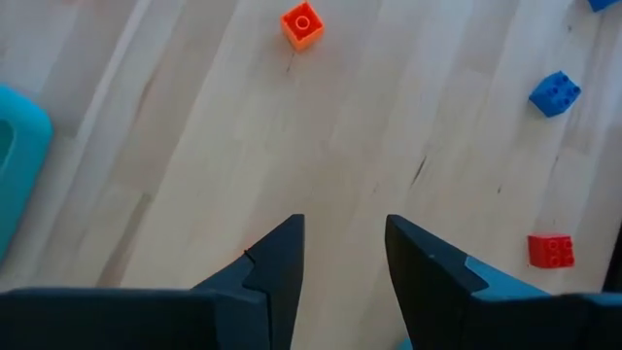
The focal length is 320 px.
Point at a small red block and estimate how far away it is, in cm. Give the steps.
Pixel: (551, 256)
Endpoints: (551, 233), (551, 267)
Apparent size = 267 - 233 = 34 px
Physical size ~ 3.4 cm
Distance from the camera = focal length * physical size / apparent size = 320 * 3.4 / 34 = 32.0 cm
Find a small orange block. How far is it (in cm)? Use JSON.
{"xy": [301, 20], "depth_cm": 31.2}
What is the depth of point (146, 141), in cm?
31.2
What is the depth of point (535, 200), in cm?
33.9
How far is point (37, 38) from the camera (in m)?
0.31
